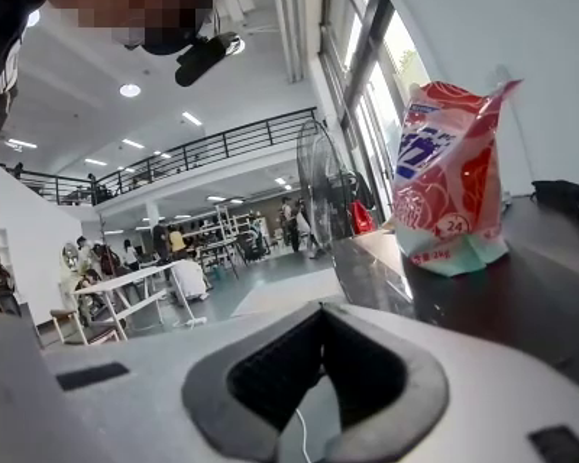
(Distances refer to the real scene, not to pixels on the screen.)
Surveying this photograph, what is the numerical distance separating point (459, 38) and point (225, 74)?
5833mm

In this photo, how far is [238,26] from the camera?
372.2cm

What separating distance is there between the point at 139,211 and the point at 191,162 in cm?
208.1

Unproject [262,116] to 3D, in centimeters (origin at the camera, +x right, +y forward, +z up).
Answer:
(-83.2, 564.5, 320.1)

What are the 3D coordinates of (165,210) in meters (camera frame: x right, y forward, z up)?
(-3.537, 5.958, 0.513)

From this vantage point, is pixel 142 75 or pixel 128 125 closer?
pixel 142 75

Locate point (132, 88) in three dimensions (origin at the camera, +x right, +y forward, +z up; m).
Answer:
(-4.169, 4.336, 3.399)

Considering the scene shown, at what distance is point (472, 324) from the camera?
0.109m

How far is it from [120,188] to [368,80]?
7.111 m

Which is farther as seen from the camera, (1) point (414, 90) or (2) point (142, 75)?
(2) point (142, 75)

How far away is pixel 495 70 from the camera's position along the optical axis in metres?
0.454

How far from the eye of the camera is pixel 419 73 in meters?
1.327

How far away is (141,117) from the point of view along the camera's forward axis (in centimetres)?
495.1

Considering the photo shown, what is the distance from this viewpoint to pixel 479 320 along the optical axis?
0.109 meters

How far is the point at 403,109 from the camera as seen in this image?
179.6 cm

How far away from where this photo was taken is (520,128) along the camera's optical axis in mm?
465

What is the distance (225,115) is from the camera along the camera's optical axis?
214.59 inches

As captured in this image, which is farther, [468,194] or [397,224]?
[397,224]

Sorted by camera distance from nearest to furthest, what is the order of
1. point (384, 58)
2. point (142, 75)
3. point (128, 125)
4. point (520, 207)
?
point (520, 207), point (384, 58), point (142, 75), point (128, 125)

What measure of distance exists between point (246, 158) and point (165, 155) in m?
2.460

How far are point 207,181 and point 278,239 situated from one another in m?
2.387

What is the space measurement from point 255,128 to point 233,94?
3.573 ft

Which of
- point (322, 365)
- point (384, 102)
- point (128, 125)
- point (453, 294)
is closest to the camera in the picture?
point (322, 365)
